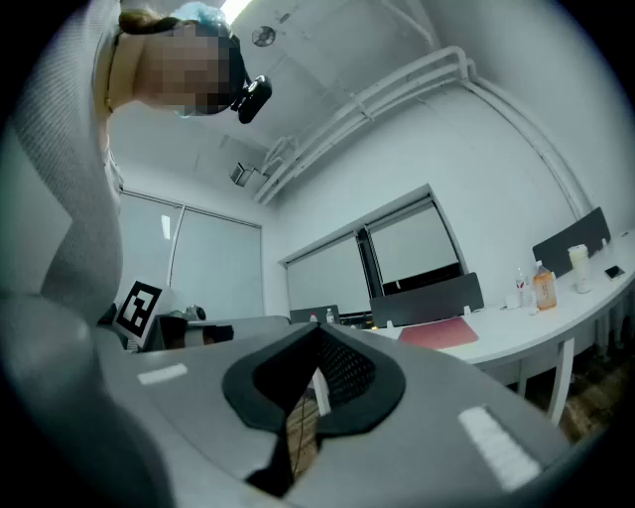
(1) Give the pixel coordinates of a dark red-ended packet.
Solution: I don't see any dark red-ended packet in this image.
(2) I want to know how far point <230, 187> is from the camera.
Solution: About 1.99 m
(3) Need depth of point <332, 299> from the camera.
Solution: About 1.62 m
